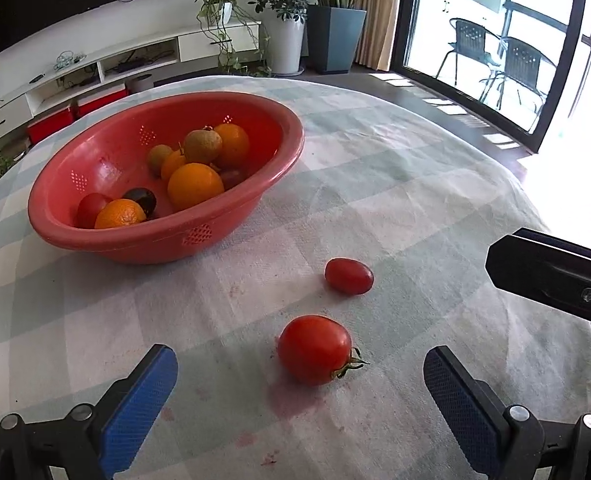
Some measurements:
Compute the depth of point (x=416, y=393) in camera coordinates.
0.128 m

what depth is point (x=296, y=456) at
0.108 m

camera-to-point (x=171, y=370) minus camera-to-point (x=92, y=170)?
-0.109 m

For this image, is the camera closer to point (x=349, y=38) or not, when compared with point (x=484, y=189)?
no

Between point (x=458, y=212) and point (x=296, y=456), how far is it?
0.215 m

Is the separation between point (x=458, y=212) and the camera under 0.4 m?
yes

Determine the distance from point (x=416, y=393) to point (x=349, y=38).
2.325 m

